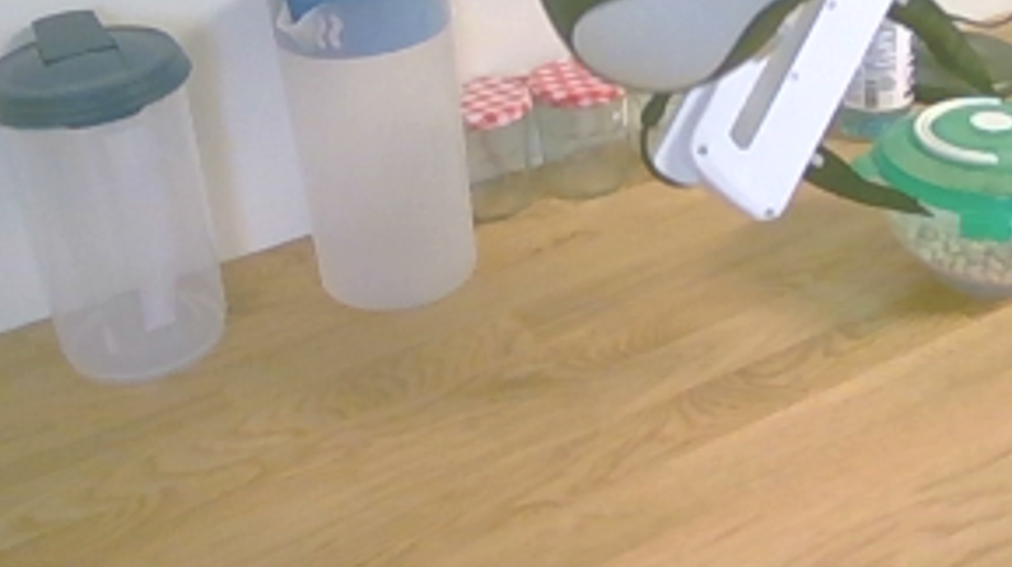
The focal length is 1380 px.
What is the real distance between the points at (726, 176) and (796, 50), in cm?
7.8
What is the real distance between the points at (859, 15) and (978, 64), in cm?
9.3
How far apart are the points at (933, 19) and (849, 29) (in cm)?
6.1
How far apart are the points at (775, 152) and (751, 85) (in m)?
0.040
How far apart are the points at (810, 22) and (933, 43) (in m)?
0.087
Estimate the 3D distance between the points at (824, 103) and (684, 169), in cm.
8.6
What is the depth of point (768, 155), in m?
0.752
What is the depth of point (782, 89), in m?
0.750
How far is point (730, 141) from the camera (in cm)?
74.2
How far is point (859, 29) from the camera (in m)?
0.762
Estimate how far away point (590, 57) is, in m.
0.592
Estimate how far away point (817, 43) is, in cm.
75.4
